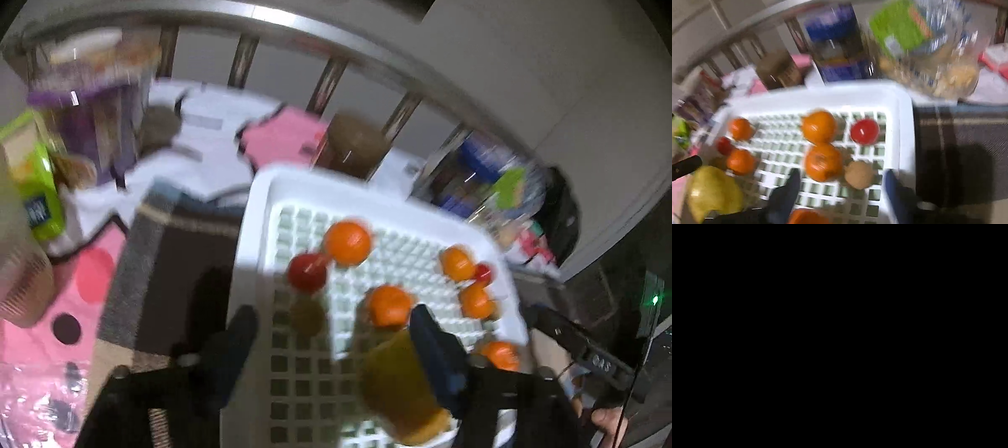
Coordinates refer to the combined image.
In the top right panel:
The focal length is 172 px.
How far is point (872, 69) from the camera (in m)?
0.220
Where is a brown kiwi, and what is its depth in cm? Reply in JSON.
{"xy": [859, 174], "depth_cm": 14.7}
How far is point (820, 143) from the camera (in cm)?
16.9
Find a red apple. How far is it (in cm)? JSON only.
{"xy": [865, 131], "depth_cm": 16.6}
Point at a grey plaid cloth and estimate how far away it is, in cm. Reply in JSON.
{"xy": [982, 148], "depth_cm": 14.7}
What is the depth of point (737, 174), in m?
0.189
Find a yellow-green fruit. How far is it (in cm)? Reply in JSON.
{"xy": [713, 194], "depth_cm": 13.0}
